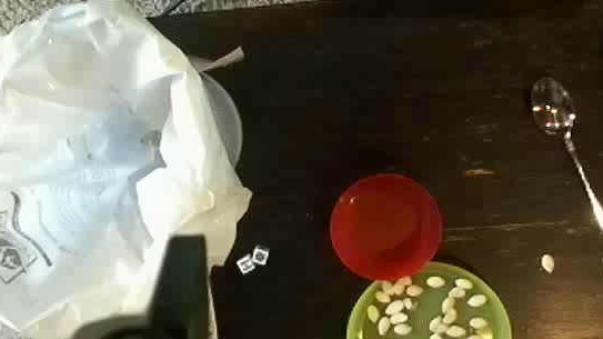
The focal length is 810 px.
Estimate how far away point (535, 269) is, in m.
0.918
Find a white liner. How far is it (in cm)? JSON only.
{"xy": [91, 160], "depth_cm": 68.0}
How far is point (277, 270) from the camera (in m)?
0.954
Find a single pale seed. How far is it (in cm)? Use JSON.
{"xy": [546, 262], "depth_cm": 91.5}
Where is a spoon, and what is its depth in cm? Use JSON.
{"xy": [572, 146], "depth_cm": 89.1}
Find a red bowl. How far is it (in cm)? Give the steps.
Pixel: (384, 227)
Edges: (330, 227), (442, 227)
Size in the image = 442 - 330 = 112 px
Physical size ~ 12.6 cm
Depth = focal length * physical size / size in the image = 810 * 12.6 / 112 = 91.1 cm
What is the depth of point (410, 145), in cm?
91.3
